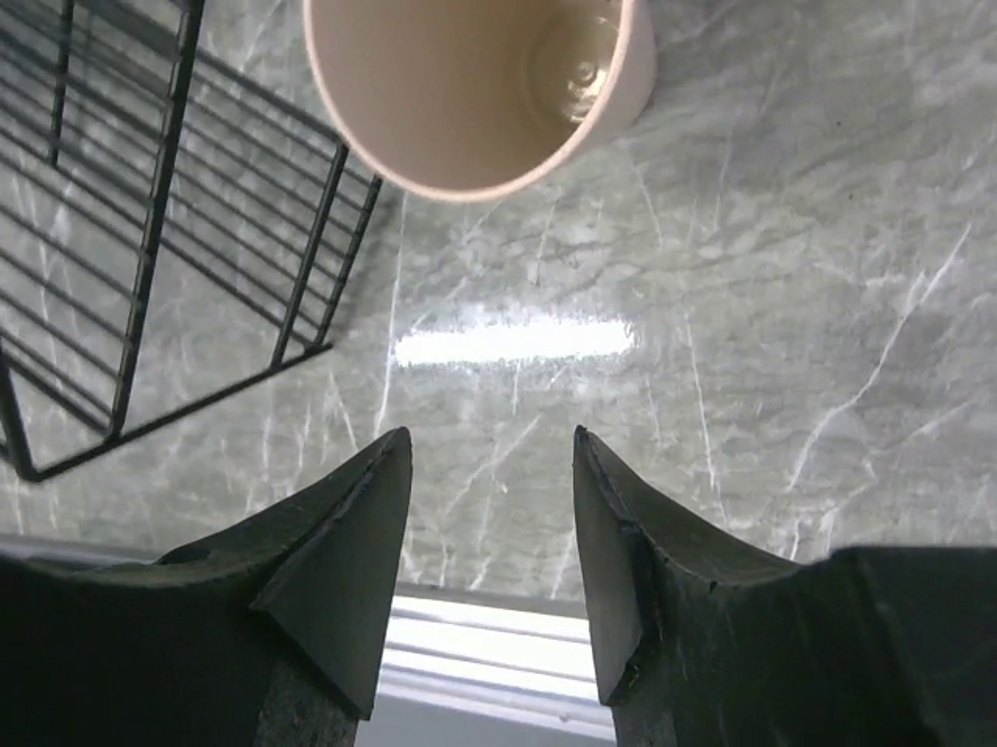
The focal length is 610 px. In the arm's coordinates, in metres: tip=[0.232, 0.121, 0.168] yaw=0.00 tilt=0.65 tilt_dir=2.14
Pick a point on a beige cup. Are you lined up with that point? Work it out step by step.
Beige cup: pixel (461, 97)
Spot straight below the gripper: (629, 306)
Error right in the image ≈ -0.052 m
Error up in the image ≈ 0.088 m
Image right, in the arm's axes = (cos(yaw), sin(yaw)) = (cos(0.00), sin(0.00)) = (1.000, 0.000)
Image up, in the arm's axes = (-sin(yaw), cos(yaw)) = (0.000, 1.000)
Move = error right * image right + error up * image up = -0.052 * (1.000, 0.000) + 0.088 * (0.000, 1.000) = (-0.052, 0.088) m
New position = tip + move = (0.232, 0.121) + (-0.052, 0.088) = (0.180, 0.209) m
Length of the move = sqrt((-0.052)^2 + 0.088^2) = 0.102 m
Lined up (within 0.02 m)? 0.102 >= 0.02, so no
